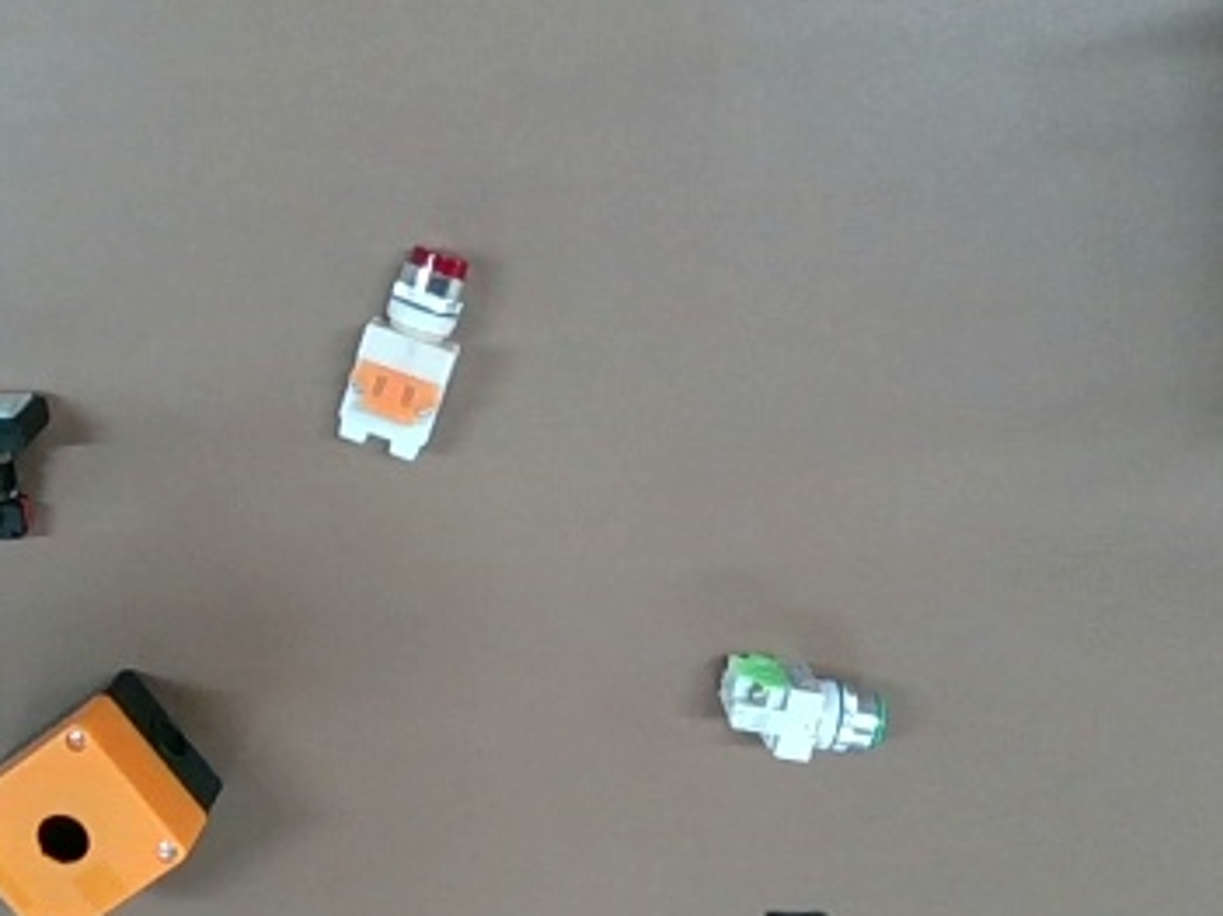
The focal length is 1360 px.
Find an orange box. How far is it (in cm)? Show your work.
Pixel: (74, 806)
Edges: (31, 741), (145, 891)
Span in pixels = √((145 - 31)² + (891 - 741)²) = 188 px
Actual span ≈ 7.6 cm
Depth = focal length · actual span / span in pixels = 1360 · 7.6 / 188 = 55.0 cm
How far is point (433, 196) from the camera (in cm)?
54.1
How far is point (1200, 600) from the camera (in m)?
0.554
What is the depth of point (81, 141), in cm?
54.6
